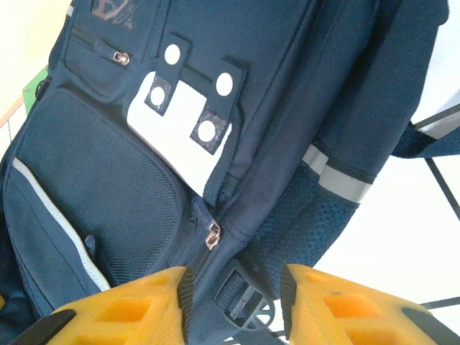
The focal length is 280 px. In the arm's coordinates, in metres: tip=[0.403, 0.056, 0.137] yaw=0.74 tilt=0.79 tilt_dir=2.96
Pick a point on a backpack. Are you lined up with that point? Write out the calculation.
Backpack: at (213, 138)
Where the gripper would land, going straight down: (306, 253)
Offset right in the image ≈ -0.055 m
Offset up in the image ≈ 0.072 m
Image right, in the arm's axes = (cos(yaw), sin(yaw)) = (cos(0.74), sin(0.74)) = (0.738, 0.674)
Image up, in the arm's axes = (-sin(yaw), cos(yaw)) = (-0.674, 0.738)
Move = offset right × image right + offset up × image up = -0.055 × (0.738, 0.674) + 0.072 × (-0.674, 0.738) = (-0.089, 0.016) m
Target = tip + move = (0.403, 0.056) + (-0.089, 0.016) = (0.314, 0.072) m
Length of the move = √((-0.089)² + 0.016²) = 0.090 m
Lined up (within 0.02 m)? 0.090 ≥ 0.02, so no
